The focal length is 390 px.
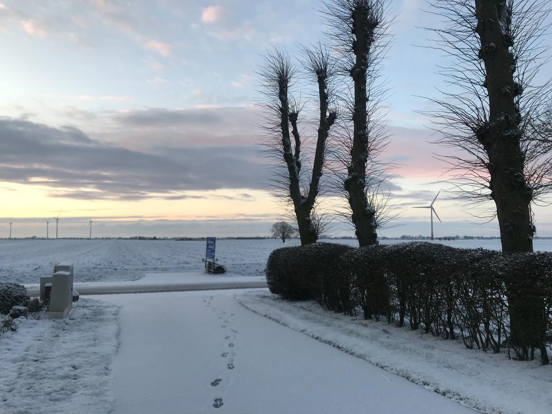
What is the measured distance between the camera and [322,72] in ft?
48.5

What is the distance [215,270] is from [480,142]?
1775cm

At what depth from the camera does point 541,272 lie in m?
4.66

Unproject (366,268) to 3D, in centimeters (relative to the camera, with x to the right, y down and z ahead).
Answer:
(183, 124, 788)

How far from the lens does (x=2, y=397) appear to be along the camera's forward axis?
175 inches

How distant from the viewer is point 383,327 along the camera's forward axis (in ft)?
24.7

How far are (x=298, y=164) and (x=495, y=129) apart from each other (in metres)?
8.85

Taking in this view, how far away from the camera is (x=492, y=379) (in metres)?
4.62

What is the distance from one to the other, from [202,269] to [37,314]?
16.8m

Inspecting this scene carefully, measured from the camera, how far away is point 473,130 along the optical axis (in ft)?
24.1

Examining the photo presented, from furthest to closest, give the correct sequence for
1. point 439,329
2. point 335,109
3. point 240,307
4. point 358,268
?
point 335,109
point 240,307
point 358,268
point 439,329

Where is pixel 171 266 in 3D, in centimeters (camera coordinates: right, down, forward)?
(-719, 411, 2703)

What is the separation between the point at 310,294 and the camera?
1139 cm

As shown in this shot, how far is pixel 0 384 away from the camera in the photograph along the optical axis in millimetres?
4777

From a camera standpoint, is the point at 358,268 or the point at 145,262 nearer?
the point at 358,268

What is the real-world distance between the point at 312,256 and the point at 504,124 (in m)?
5.35

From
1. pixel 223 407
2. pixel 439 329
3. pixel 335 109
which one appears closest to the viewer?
pixel 223 407

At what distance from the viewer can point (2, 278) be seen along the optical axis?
63.6ft

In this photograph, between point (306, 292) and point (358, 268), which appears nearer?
point (358, 268)

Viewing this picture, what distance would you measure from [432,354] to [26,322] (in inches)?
302

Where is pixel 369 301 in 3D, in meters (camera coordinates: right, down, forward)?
(1.92, 1.94, 8.05)

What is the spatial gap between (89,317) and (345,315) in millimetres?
5990

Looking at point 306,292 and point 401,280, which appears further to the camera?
point 306,292
